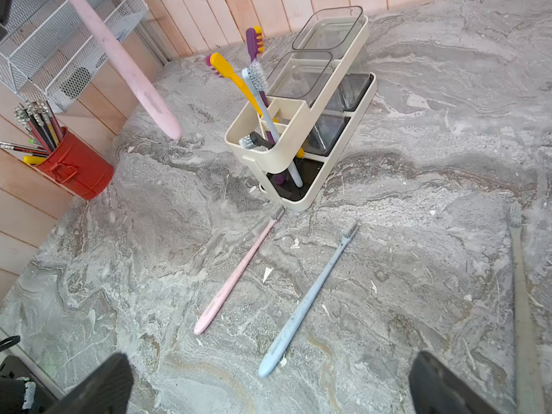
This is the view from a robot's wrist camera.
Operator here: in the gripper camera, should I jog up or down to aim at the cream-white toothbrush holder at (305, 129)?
up

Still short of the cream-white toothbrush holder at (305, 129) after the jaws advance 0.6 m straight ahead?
no

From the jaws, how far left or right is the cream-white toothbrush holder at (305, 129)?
0.035 m right

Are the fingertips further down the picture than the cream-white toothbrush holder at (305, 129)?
yes

